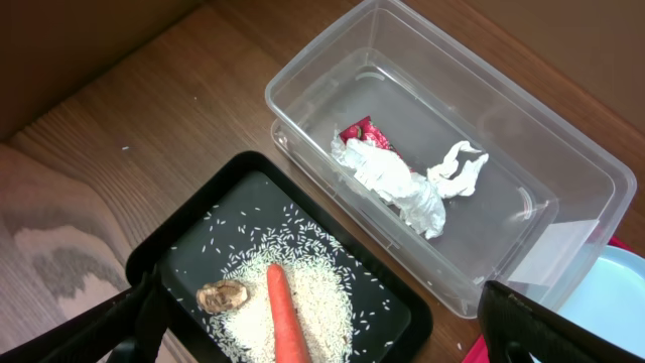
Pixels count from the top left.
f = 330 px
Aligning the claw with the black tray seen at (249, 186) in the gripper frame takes 8.8 cm to the left and 10.4 cm down.
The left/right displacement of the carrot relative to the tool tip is 4.5 cm to the left.
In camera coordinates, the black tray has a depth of 39.1 cm.
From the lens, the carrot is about 33.4 cm away.
